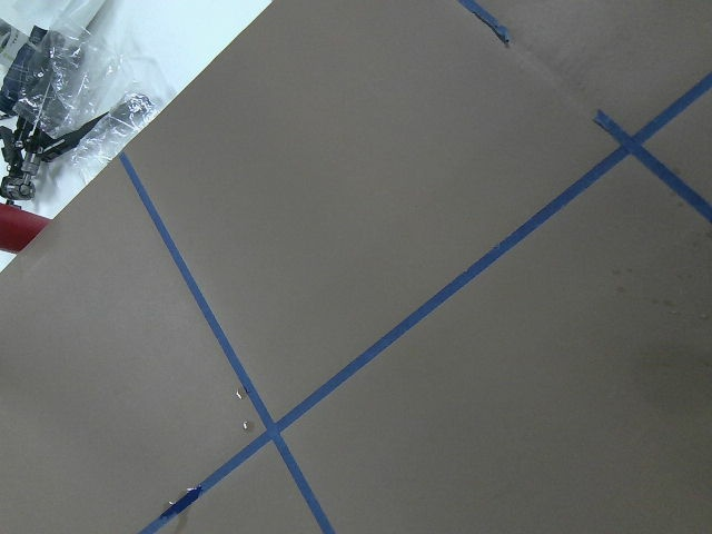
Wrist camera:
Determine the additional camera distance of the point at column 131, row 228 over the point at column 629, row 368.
22.0 cm.
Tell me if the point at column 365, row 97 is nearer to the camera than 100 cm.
Yes.
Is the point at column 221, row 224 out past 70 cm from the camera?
No.
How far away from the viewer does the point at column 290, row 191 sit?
53.5 cm.
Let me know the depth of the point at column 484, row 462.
41.4 cm.
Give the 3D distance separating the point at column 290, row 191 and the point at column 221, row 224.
8.7 cm.
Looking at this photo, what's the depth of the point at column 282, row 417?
48.8 cm.
